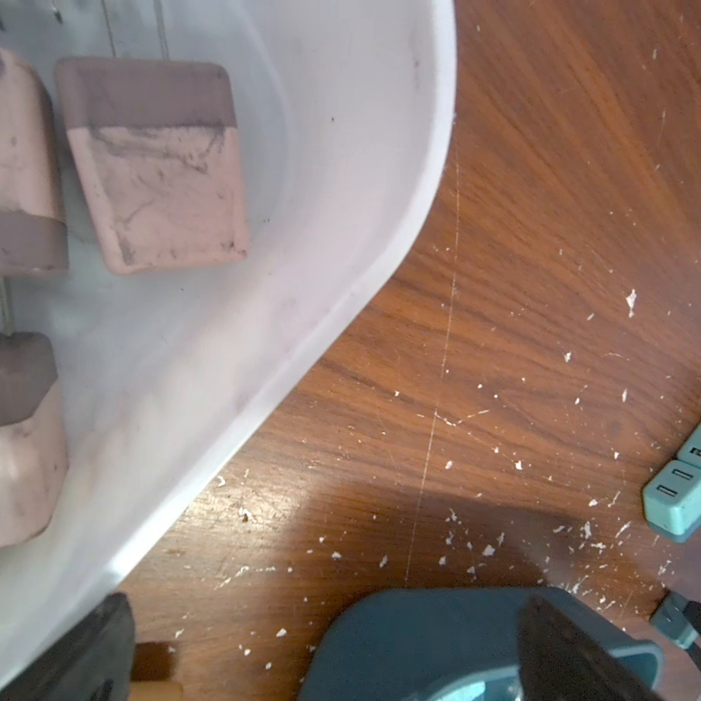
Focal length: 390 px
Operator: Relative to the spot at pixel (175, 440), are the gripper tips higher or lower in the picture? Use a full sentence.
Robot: In the picture, the gripper tips appear lower than the spot at pixel (175, 440).
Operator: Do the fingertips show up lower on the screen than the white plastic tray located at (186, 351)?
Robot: Yes.
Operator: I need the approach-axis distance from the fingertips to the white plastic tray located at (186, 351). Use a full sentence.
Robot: The approach depth from the fingertips to the white plastic tray is about 59 millimetres.
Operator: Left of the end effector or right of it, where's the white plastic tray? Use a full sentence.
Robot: To line up with the white plastic tray, the gripper must shift left.
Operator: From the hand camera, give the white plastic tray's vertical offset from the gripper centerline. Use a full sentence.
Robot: From the hand camera's perspective, the white plastic tray is offset from the gripper centerline by 33 millimetres up.
